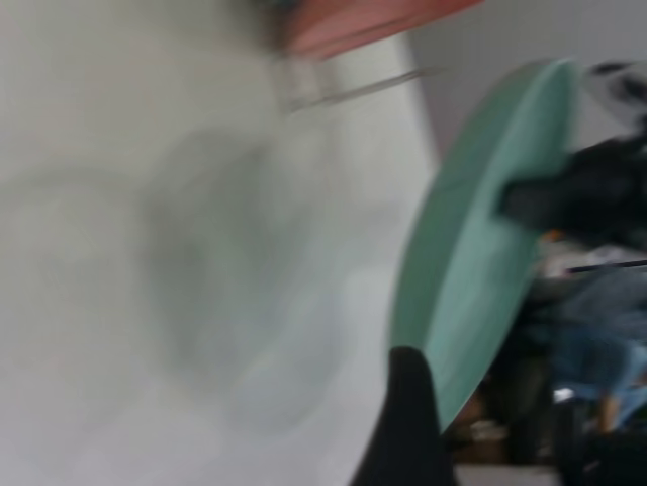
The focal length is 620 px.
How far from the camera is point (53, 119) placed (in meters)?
0.243

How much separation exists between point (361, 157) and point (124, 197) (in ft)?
1.018

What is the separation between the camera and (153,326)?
0.277 meters

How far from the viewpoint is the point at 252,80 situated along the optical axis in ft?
1.290

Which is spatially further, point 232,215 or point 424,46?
point 424,46

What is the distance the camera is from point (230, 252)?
1.122 feet

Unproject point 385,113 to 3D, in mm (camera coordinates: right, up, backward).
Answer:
(56, 139, -632)

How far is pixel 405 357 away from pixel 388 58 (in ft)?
1.943

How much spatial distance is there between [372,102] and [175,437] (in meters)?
0.408

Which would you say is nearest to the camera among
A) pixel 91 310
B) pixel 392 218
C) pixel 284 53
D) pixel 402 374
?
pixel 402 374

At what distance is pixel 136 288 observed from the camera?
27.1 centimetres

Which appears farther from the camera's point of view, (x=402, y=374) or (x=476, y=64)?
(x=476, y=64)

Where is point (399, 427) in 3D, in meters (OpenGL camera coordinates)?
(0.011, -0.027, -0.095)

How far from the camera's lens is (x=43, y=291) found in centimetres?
22.7

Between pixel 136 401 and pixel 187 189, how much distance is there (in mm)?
108

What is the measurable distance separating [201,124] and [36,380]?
0.164 metres

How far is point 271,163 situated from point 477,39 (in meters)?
0.500

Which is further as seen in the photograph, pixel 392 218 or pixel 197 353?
pixel 392 218

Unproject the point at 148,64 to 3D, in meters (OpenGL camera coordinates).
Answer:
(-0.088, 0.090, -0.301)

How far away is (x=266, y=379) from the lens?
0.359 meters

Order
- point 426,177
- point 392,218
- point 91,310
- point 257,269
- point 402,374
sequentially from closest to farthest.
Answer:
point 402,374 < point 91,310 < point 257,269 < point 392,218 < point 426,177

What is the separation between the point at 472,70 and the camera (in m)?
0.811

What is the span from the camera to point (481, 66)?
807mm
